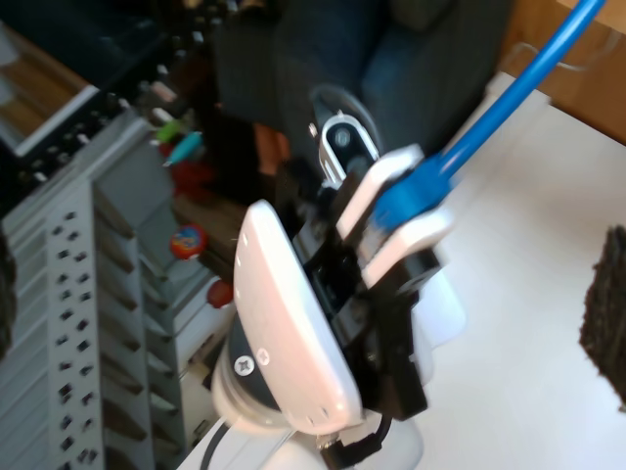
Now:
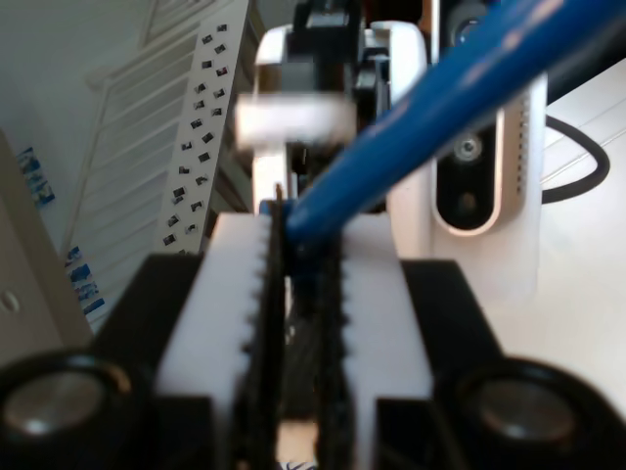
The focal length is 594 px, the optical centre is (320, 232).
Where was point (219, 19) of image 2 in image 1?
[64, 209]
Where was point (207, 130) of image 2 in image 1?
[79, 318]
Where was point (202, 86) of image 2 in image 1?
[63, 276]
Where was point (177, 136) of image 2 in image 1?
[48, 333]
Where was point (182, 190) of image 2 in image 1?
[67, 387]
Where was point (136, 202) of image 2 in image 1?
[20, 415]
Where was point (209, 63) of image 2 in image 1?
[65, 252]
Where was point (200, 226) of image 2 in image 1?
[96, 418]
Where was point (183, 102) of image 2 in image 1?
[47, 297]
